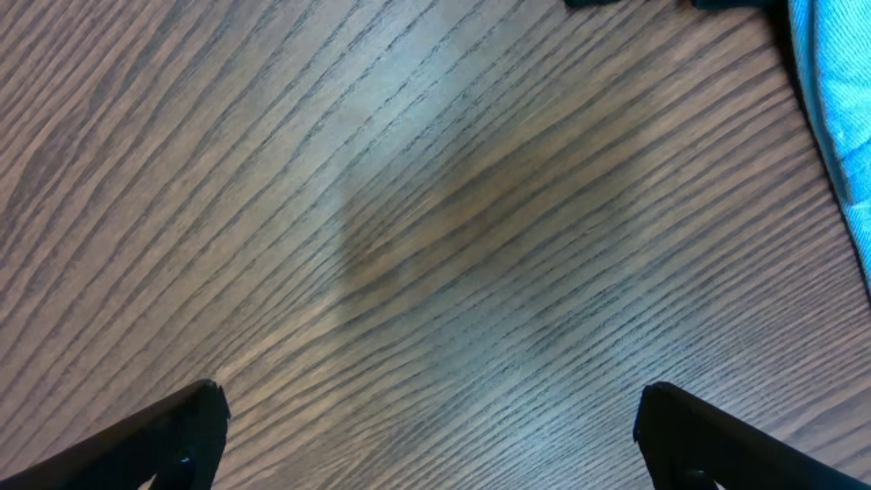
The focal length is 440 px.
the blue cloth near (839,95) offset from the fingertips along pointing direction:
76 mm
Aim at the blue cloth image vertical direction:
up
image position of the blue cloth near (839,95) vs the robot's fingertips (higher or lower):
higher
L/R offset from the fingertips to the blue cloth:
130 mm right
